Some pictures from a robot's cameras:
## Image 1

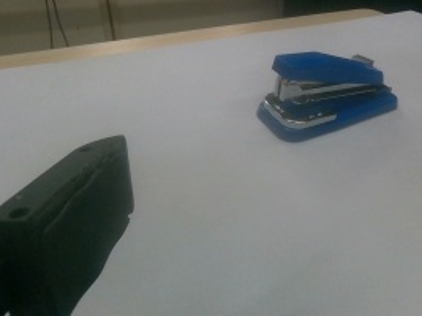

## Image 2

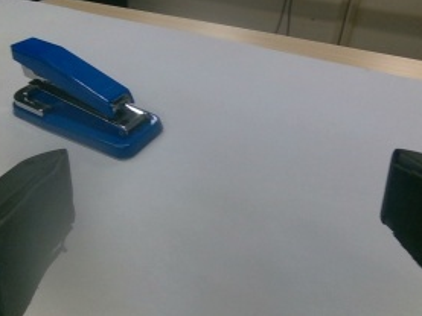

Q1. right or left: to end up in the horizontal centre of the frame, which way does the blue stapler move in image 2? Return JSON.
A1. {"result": "right"}

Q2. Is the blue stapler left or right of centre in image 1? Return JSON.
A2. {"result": "right"}

